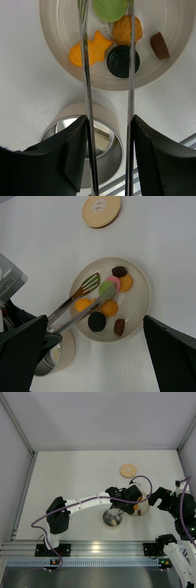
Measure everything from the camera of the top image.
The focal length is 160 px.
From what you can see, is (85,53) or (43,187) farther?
(85,53)

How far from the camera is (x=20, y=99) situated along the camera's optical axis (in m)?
0.27

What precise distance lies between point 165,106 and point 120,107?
0.08 meters

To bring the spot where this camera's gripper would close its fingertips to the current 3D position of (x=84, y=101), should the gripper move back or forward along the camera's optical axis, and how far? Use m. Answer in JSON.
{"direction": "forward", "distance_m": 0.111}

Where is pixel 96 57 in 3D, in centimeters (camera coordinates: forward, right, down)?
(22.3, -0.1, -5.6)

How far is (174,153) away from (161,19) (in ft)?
0.69

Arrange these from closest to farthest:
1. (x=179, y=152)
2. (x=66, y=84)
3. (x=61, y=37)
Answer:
1. (x=179, y=152)
2. (x=61, y=37)
3. (x=66, y=84)

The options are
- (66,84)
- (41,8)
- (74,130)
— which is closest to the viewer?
(74,130)

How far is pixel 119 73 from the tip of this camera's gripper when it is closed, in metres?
0.10

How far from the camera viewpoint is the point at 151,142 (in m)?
0.08

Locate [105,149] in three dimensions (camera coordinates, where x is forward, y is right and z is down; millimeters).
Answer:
(264, 12, 86)

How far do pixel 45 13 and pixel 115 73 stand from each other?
0.12m

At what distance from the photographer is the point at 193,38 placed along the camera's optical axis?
225 mm

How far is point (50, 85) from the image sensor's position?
0.837ft

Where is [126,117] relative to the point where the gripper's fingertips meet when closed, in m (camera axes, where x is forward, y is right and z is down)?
(0.119, 0.038, 0.014)

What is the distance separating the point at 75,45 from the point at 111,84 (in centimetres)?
7.4

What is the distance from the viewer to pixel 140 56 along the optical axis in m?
0.23

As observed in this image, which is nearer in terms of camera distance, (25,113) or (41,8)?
(41,8)

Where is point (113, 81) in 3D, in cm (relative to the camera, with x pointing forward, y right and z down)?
(23.9, 2.3, -2.4)

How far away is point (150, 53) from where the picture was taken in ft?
0.75

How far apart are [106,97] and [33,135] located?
0.14m

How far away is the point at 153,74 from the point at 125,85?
43 mm

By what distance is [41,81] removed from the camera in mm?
254

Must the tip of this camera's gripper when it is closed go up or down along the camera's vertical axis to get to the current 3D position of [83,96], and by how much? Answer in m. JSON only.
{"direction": "up", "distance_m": 0.021}

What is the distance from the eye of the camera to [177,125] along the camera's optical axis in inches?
10.52

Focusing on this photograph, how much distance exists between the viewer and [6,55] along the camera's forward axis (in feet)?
0.80
